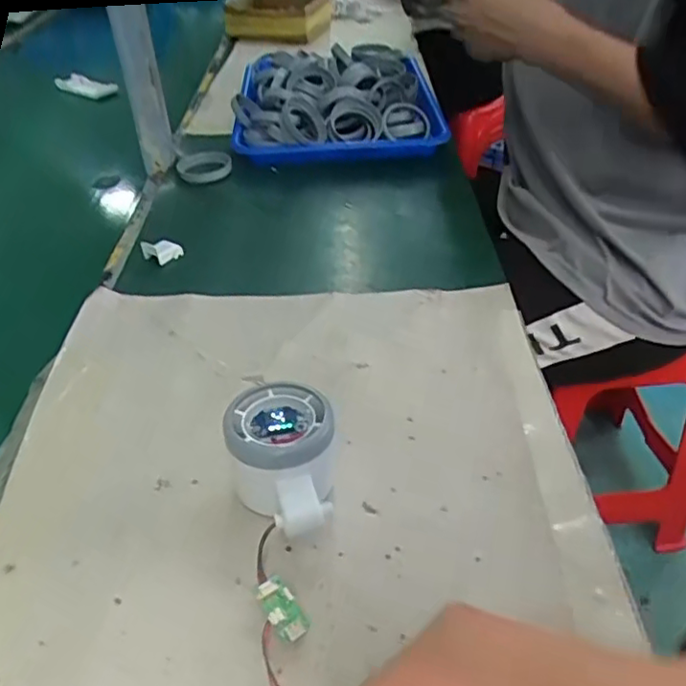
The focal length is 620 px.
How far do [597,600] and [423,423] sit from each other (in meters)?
0.141

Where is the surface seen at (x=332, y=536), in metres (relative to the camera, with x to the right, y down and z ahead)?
(-0.005, 0.103, 0.330)

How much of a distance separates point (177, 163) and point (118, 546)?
517 mm

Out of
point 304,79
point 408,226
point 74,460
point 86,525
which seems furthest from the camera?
point 304,79

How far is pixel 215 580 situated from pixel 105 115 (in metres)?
0.917

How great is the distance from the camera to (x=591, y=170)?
0.706 meters

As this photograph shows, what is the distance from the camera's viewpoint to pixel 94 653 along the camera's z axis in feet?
0.941

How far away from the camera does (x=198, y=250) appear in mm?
690

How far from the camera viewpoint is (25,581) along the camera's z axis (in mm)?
315

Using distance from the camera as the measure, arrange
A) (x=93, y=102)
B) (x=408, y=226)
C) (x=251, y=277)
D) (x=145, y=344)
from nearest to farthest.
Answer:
(x=145, y=344) < (x=408, y=226) < (x=251, y=277) < (x=93, y=102)

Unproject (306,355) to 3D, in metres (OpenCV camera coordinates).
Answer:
(-0.027, 0.009, 0.448)

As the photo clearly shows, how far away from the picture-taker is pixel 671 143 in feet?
2.161

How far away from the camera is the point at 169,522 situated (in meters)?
0.343

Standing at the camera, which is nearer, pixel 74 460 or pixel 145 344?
pixel 74 460

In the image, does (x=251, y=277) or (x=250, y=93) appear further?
(x=250, y=93)

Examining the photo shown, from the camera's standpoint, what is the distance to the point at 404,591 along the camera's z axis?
1.011ft

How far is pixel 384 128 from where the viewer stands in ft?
2.442

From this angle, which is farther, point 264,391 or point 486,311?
point 486,311

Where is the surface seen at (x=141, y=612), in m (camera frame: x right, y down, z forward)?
(-0.098, 0.132, 0.301)

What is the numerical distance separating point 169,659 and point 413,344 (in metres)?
0.269

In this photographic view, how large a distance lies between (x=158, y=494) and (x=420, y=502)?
0.497ft

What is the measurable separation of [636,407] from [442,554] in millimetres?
1063

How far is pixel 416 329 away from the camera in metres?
0.479
